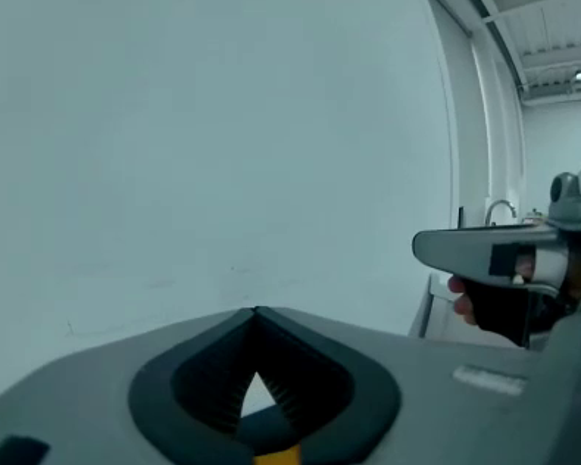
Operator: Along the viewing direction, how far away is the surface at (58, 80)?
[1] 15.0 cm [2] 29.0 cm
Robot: 1
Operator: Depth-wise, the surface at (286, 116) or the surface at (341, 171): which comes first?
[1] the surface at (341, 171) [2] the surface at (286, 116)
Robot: 2
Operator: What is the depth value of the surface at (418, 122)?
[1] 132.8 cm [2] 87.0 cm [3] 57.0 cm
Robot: 3
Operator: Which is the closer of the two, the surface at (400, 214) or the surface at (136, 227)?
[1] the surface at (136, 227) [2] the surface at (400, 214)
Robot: 1
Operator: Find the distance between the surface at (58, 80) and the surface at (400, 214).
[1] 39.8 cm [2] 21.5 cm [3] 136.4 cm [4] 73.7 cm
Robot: 4
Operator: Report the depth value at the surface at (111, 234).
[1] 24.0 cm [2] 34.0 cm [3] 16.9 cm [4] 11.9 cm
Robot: 1
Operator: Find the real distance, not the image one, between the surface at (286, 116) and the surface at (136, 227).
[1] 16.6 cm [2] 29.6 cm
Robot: 2
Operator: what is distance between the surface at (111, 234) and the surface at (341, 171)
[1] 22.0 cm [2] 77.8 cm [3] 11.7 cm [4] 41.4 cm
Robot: 4
